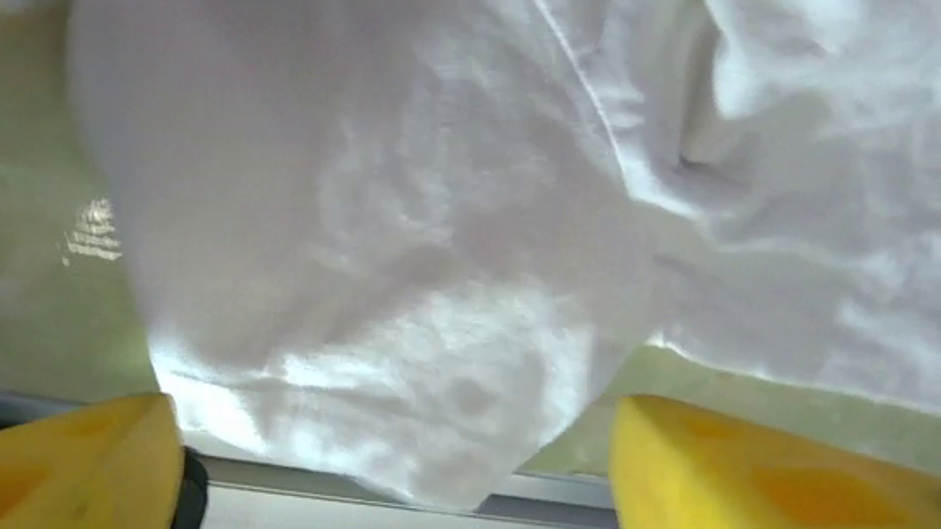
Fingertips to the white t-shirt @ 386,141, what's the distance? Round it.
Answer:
10 cm
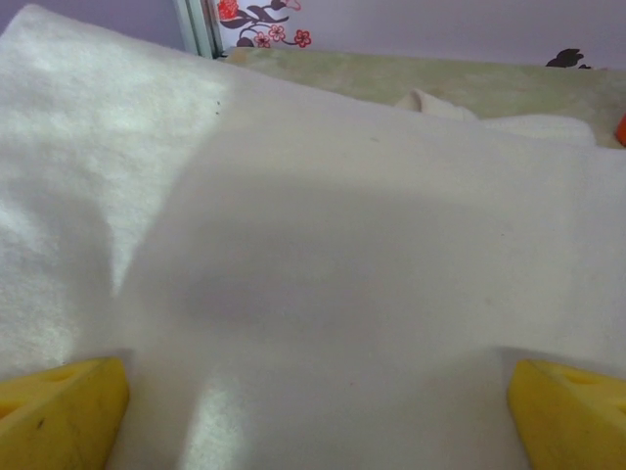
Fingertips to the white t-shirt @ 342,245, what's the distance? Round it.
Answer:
4 cm
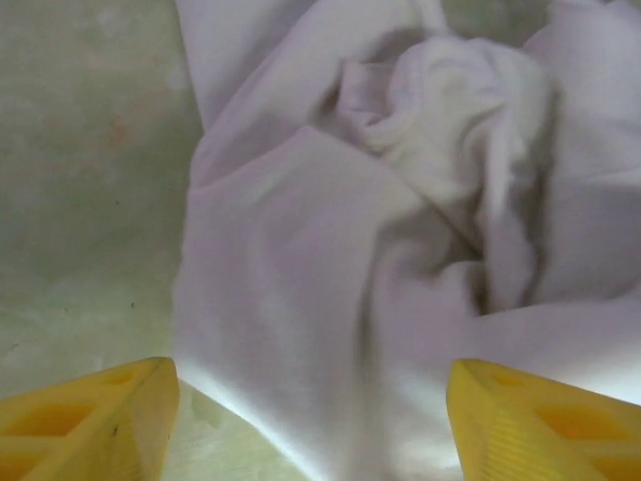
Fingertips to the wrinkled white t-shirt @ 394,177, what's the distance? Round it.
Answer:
9 cm
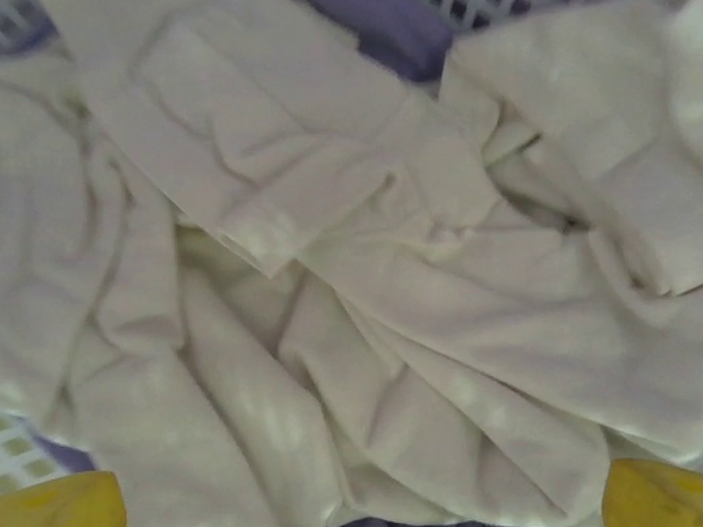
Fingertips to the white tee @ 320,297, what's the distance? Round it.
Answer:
10 cm
